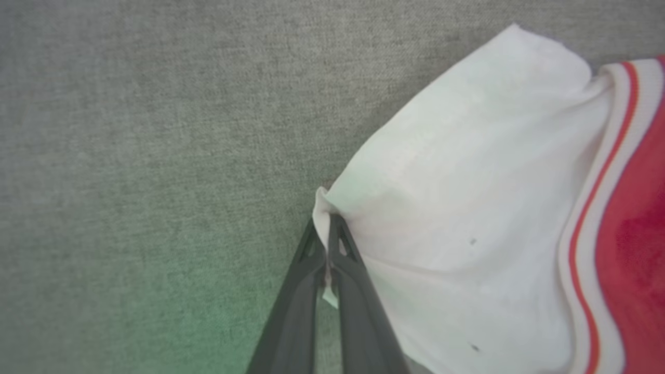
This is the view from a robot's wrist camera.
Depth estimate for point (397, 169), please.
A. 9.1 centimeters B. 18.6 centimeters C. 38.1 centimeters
A
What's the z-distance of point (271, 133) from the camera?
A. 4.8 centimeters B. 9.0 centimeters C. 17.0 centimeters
B
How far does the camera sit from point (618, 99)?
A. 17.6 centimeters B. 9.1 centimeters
B
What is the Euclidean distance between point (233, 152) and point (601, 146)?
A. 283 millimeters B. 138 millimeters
B
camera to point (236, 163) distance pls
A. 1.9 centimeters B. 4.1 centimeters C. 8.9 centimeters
C
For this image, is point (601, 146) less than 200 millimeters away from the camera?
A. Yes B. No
A
